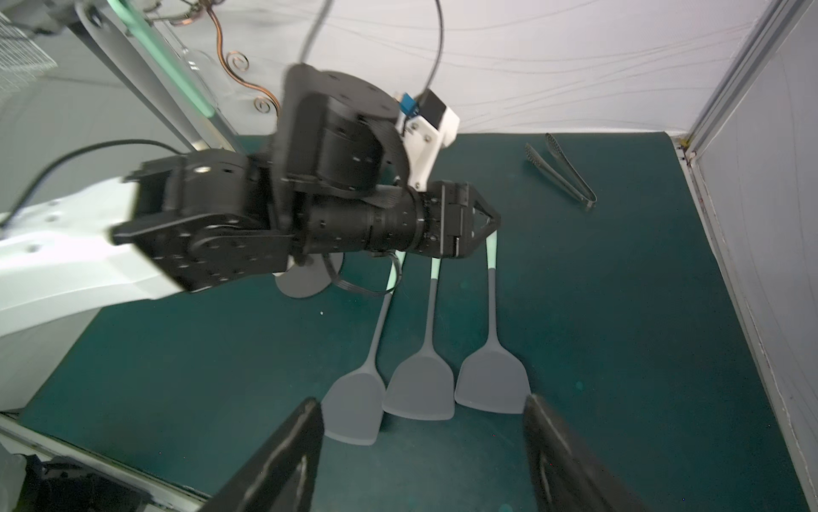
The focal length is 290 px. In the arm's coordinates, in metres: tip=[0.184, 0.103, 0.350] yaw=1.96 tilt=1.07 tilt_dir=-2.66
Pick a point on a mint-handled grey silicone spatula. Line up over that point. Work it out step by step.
Mint-handled grey silicone spatula: pixel (421, 385)
Spot straight below the gripper: (463, 449)
Offset right in the picture ≈ -0.050 m
Offset up in the picture ≈ 0.069 m
Picture right, in the arm's axes = (cos(yaw), sin(yaw)) = (cos(1.96), sin(1.96)) = (-0.379, 0.925)
Picture up, in the arm's axes = (-sin(yaw), cos(yaw)) = (-0.925, -0.379)
Move = offset right × picture right + offset up × picture up = -0.050 × (-0.379, 0.925) + 0.069 × (-0.925, -0.379) = (-0.045, -0.072) m
Target = tip + move = (0.184, 0.103) + (-0.045, -0.072) = (0.139, 0.031) m
Distance to move = √((-0.045)² + (-0.072)²) = 0.085 m
Lined up before the move (within 0.02 m)? 0.085 ≥ 0.02, so no
